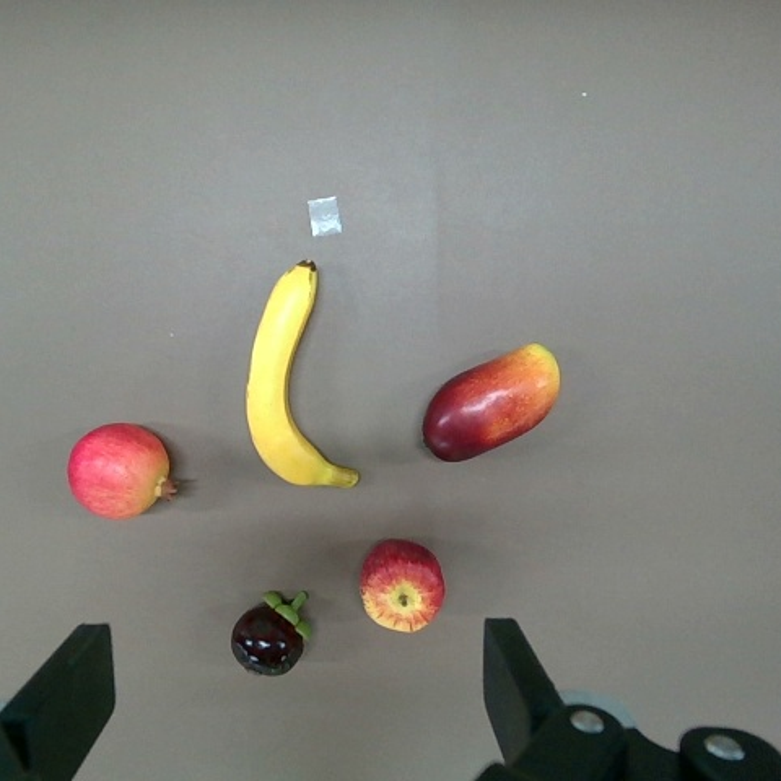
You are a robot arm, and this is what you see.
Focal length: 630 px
Would a block dropped immediately to the image-right of the dark fruit near x=269, y=633 crowd the space between the dark fruit near x=269, y=633 and the apple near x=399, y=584?
[A] yes
[B] no
=> [A] yes
If a vertical crop line were drawn between the dark fruit near x=269, y=633 and the apple, which side, right or left, should you keep to retain the dark fruit near x=269, y=633?
[A] left
[B] right
=> [A] left
Does a band rising from the image's bottom edge touch the banana before it touches the apple?
[A] yes
[B] no
=> [B] no
Which is nearer to bumping into the top border of the picture: the dark fruit near x=269, y=633 or the banana?
[A] the banana
[B] the dark fruit
=> [A] the banana
